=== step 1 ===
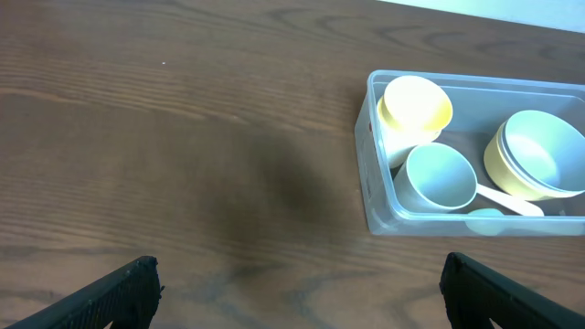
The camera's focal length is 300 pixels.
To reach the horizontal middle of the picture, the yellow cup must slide left.
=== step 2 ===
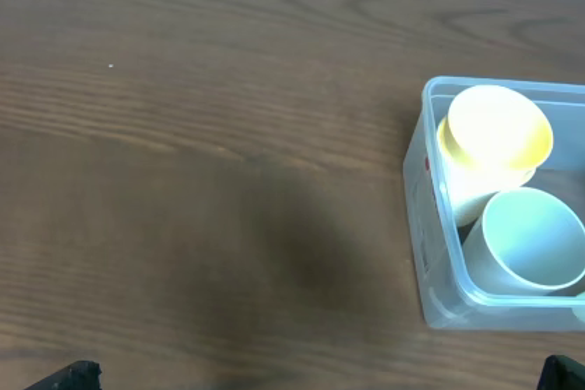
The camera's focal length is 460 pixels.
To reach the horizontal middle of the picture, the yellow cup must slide left.
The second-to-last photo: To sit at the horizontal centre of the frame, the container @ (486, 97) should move left.
